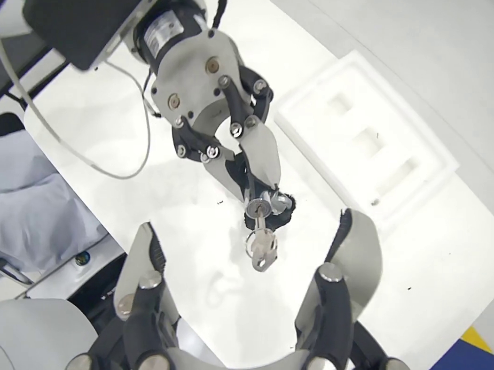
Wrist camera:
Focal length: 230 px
Estimate the physical length of the white foam tray from the picture. A rough figure will do.

33 centimetres.

